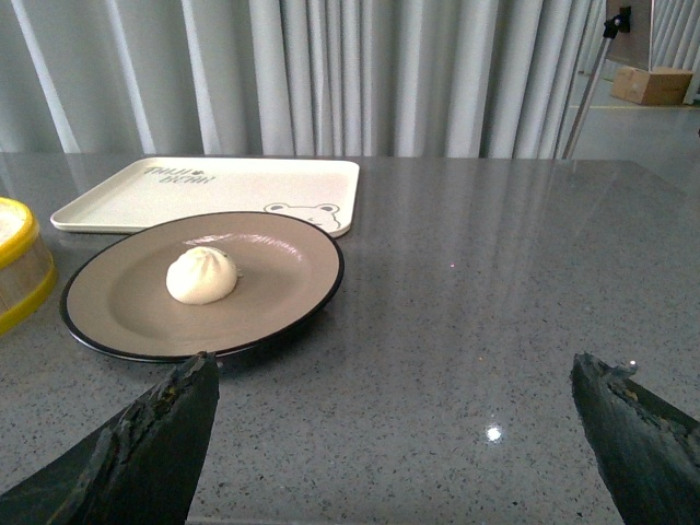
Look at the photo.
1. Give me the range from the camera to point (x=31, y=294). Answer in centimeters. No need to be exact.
39 centimeters.
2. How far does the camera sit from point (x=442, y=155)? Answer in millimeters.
822 millimeters.
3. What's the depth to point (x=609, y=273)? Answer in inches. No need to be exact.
17 inches.
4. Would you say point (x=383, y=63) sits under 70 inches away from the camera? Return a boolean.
True
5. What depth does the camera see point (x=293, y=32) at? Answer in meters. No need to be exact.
0.69 meters.
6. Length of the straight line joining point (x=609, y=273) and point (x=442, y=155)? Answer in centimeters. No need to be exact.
45 centimeters.
